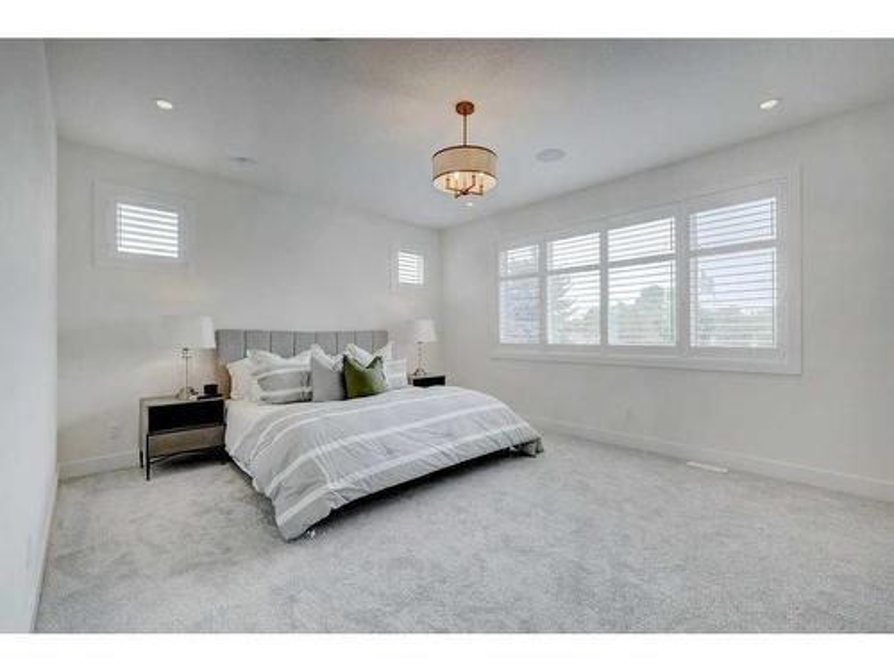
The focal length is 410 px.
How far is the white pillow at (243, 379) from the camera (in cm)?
385.0
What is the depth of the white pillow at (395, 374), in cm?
425.8
